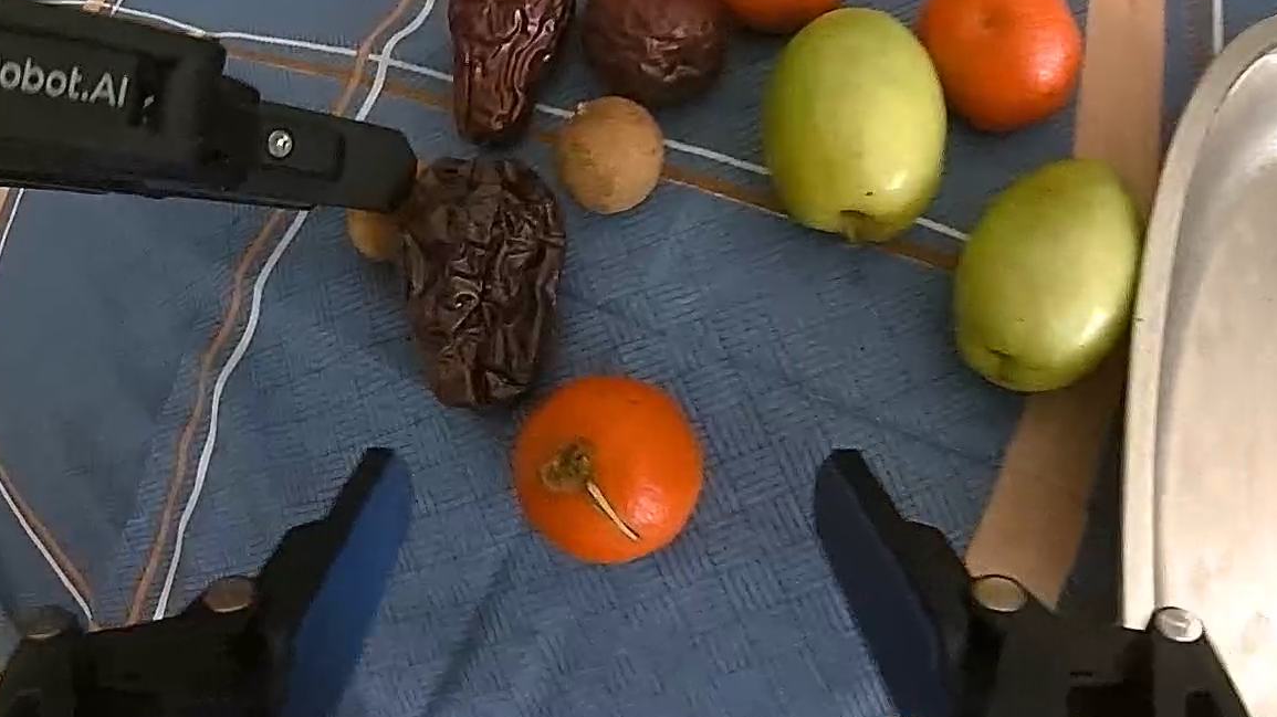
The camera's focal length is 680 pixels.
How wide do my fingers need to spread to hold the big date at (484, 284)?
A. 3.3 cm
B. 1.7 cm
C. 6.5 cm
A
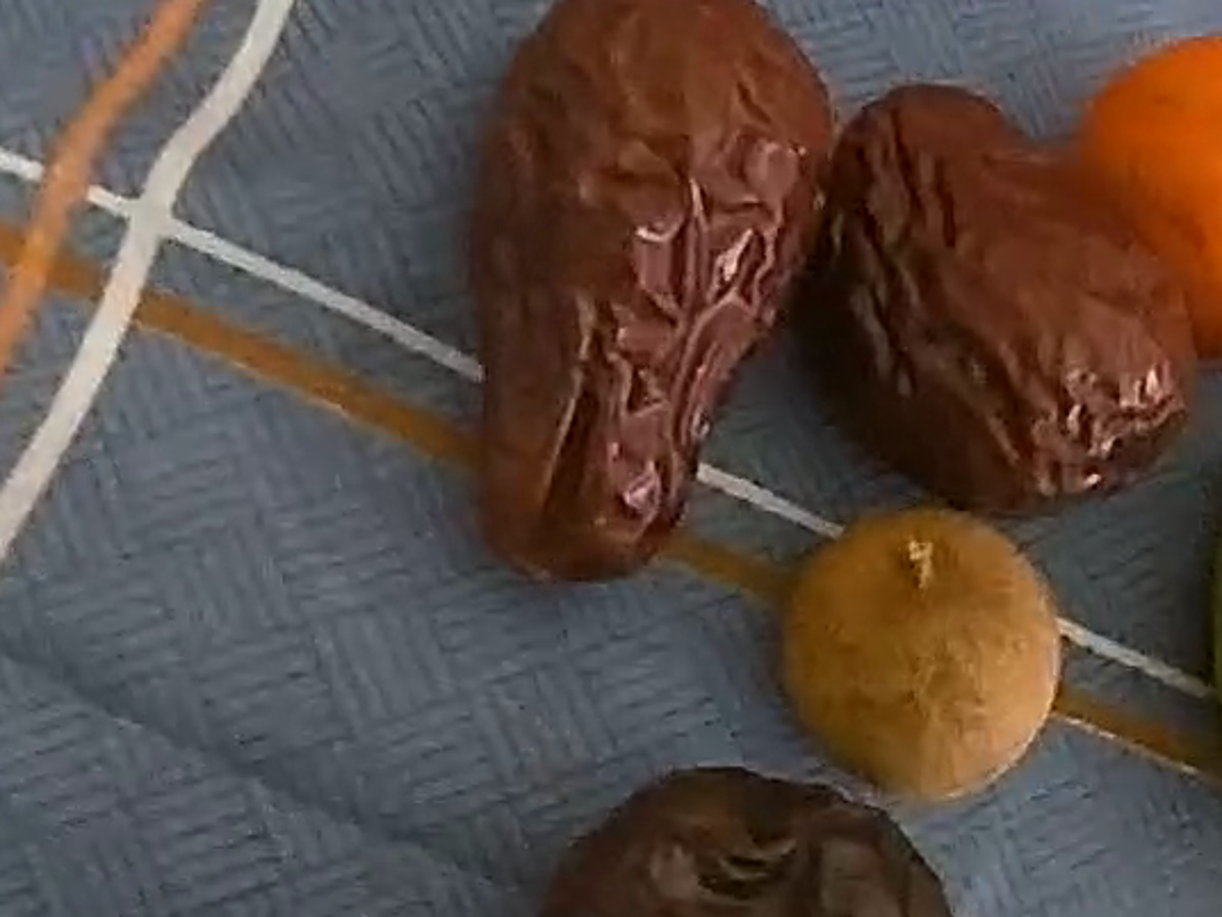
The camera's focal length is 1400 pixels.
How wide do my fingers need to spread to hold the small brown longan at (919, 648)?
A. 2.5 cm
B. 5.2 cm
A
